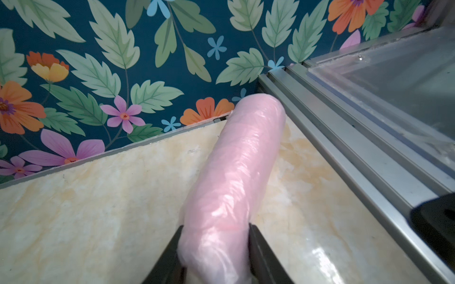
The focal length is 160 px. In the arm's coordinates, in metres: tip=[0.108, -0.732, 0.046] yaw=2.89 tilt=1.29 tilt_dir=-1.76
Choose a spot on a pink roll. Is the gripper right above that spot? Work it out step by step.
Pink roll: at (255, 136)
Spot straight below the gripper: (220, 233)
Gap right in the picture ≈ 0.031 m
Gap up in the picture ≈ 0.057 m
Picture right, in the arm's axes = (cos(yaw), sin(yaw)) = (cos(2.89), sin(2.89)) = (-0.969, 0.249)
Picture up, in the arm's axes = (-sin(yaw), cos(yaw)) = (-0.249, -0.969)
Move = gap right * picture right + gap up * picture up = 0.031 * (-0.969, 0.249) + 0.057 * (-0.249, -0.969) = (-0.044, -0.048) m
Target = tip + move = (0.108, -0.732) + (-0.044, -0.048) = (0.064, -0.780) m
Distance to move = sqrt((-0.044)^2 + (-0.048)^2) = 0.065 m
Lined up (within 0.02 m)? 0.065 >= 0.02, so no
